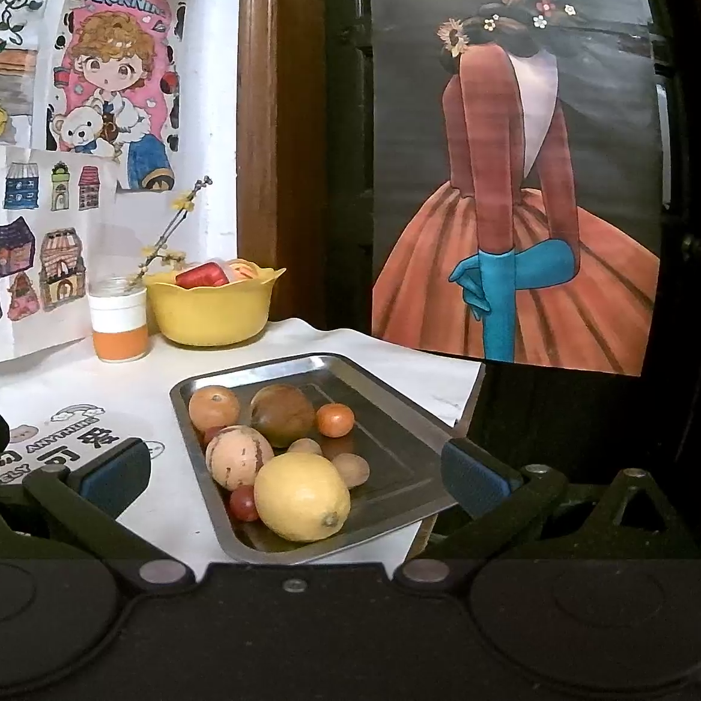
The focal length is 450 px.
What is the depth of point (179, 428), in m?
0.407
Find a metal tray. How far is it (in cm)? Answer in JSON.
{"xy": [385, 401], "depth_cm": 42.3}
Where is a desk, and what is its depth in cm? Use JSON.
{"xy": [170, 515], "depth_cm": 28.1}
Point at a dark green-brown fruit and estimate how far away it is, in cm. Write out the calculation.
Position in the image: (282, 414)
Endpoints: (266, 386), (295, 440)
Size in the image = sqrt((295 - 266)**2 + (440 - 386)**2) = 61 px
Real size ~ 4.9 cm
Depth = focal length * real size / size in the image = 450 * 4.9 / 61 = 36.1 cm
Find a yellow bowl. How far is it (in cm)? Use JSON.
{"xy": [212, 310], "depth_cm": 59.4}
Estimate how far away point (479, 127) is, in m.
0.744
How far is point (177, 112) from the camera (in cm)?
67.8
